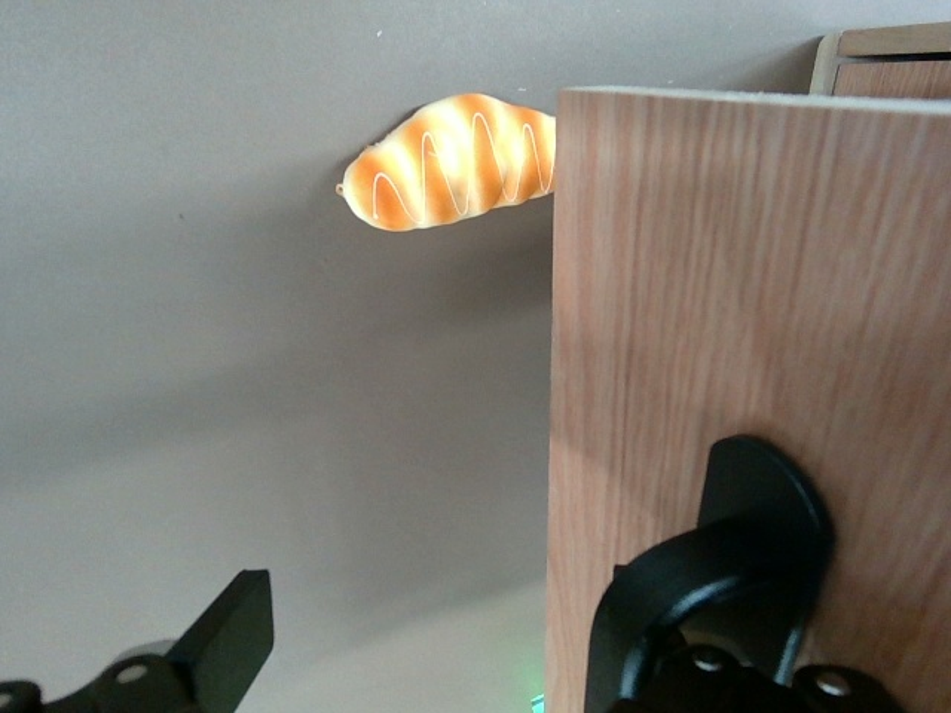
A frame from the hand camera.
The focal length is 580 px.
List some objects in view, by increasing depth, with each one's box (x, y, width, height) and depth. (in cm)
wooden cabinet door: [547, 91, 404, 622]; 11.2 cm
orange bread toy: [337, 94, 219, 138]; 28.9 cm

